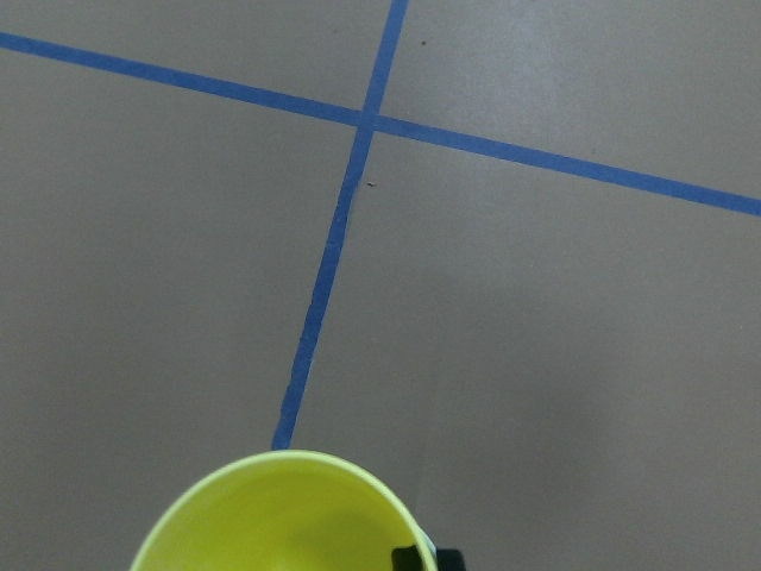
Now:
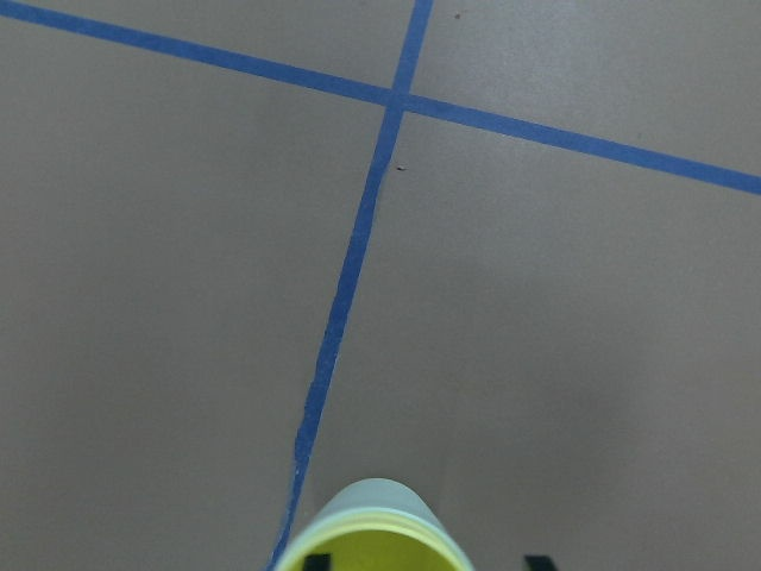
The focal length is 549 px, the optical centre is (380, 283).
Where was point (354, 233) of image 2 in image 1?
[328, 245]
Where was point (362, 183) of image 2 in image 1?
[334, 198]
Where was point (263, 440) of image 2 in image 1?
[242, 442]
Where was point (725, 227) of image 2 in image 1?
[676, 235]
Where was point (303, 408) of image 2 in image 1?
[280, 411]
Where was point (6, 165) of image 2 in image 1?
[0, 185]
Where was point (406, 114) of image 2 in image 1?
[375, 134]
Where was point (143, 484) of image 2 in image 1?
[127, 486]
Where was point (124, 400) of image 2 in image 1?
[110, 405]
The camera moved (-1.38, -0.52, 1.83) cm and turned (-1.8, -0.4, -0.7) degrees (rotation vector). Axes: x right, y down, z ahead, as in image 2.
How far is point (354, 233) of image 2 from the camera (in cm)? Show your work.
Match in image 1: (328, 245)
Lens distortion: small
Corrected for the turn = (328, 245) rotated by (1.8, 0.4, 0.7) degrees = (332, 227)
Shift in x = 332 - 354 = -22 px
Pixels from centre = 332 - 380 = -48 px
Depth = (focal length * move right - pixels from centre * move ahead) / shift = (549 * (-1.38) - (-48) * 1.83) / (-22) = (-757.62 - (-87.84)) / (-22) = -669.78 / (-22) = 30.4 cm
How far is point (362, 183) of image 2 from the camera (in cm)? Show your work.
Match in image 1: (334, 198)
Lens distortion: small
Corrected for the turn = (334, 198) rotated by (1.8, 0.4, 0.7) degrees = (339, 180)
Shift in x = 339 - 362 = -23 px
Pixels from centre = 339 - 380 = -41 px
Depth = (focal length * move right - pixels from centre * move ahead) / shift = (549 * (-1.38) - (-41) * 1.83) / (-23) = (-757.62 - (-75.03)) / (-23) = -682.59 / (-23) = 29.7 cm
